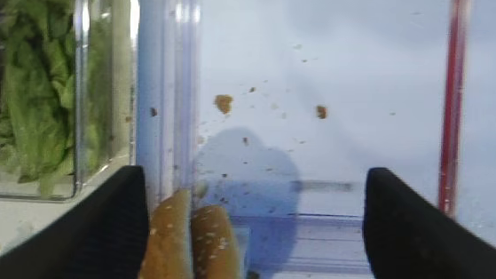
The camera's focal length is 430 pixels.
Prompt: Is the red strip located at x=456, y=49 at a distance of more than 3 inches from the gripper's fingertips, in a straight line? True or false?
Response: true

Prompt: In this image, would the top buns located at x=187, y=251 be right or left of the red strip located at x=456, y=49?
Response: left

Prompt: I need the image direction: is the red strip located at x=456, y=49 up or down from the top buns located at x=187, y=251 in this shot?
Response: up

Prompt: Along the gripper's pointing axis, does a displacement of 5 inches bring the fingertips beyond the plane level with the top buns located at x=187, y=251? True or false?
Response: true

